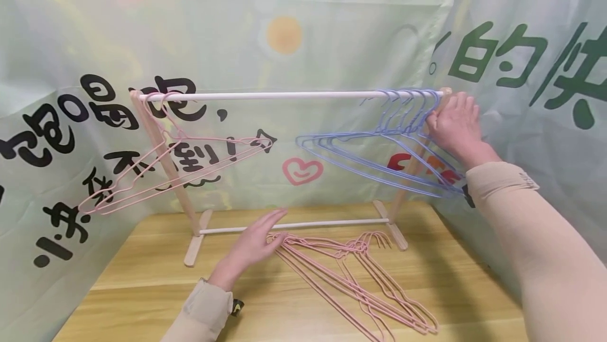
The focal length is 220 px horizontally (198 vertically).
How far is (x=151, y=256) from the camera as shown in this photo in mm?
615

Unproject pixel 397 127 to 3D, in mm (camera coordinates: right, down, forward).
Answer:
(213, -104, 486)

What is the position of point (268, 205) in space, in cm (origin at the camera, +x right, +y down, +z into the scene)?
(-11.2, 13.7, 80.3)

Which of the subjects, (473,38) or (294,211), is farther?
(294,211)

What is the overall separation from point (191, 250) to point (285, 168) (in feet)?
1.217

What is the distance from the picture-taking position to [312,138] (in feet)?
1.997

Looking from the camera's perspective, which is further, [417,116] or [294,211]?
[294,211]

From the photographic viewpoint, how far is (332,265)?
591 millimetres

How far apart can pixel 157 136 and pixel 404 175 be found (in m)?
0.578

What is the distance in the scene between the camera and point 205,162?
1.983 ft

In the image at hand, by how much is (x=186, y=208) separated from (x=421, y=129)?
610mm

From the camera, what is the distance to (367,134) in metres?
0.520

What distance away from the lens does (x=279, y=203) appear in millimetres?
788

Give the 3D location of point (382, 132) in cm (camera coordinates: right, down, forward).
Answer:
(18.0, -9.2, 48.4)

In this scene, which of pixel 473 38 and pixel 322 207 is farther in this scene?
pixel 322 207

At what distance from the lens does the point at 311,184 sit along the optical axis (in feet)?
2.382

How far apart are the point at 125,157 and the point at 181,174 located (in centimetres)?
14.6

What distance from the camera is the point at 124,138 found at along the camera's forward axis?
599 millimetres

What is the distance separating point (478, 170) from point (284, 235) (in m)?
0.381

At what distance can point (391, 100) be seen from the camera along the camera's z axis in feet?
1.460

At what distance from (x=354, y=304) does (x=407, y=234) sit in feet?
0.973
